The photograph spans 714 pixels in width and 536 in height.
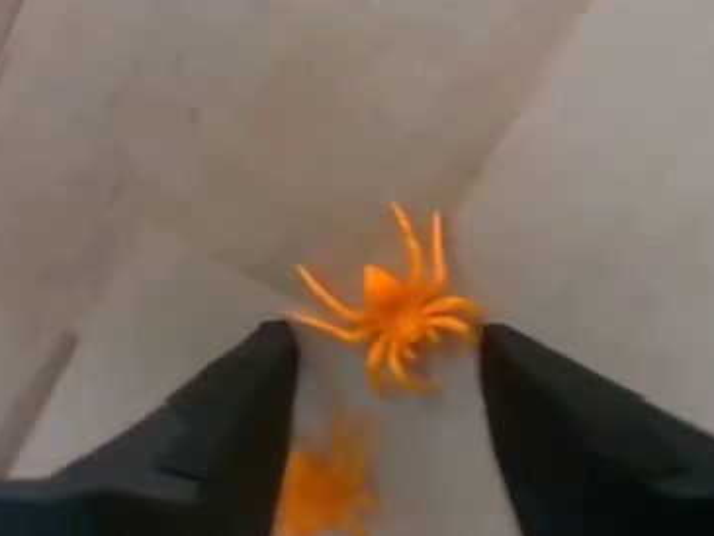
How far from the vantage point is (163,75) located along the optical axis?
0.089 metres

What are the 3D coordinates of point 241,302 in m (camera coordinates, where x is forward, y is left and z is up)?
(0.101, 0.019, -0.005)

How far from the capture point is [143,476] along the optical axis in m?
0.059

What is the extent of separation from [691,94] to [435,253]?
5.0cm

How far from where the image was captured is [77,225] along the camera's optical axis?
93mm

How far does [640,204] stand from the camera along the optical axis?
0.109 m

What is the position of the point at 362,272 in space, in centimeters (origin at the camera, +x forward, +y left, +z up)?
(10.3, -0.1, -0.1)

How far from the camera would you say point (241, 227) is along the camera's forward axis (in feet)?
0.321

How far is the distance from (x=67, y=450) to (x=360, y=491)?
0.051 meters

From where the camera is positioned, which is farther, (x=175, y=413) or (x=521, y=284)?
(x=521, y=284)

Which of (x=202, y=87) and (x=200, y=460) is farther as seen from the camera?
(x=202, y=87)

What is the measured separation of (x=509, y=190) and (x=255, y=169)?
41 mm

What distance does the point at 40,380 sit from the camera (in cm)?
9.9

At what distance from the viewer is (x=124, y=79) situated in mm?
89

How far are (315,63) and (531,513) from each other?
0.232 ft

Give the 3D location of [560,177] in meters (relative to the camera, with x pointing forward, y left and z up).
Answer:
(0.105, -0.033, 0.015)

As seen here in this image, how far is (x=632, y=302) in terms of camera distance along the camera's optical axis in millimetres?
114

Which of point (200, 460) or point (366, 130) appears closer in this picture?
point (200, 460)

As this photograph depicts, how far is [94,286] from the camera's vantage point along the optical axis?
0.096 meters

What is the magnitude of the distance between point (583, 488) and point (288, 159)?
60 millimetres
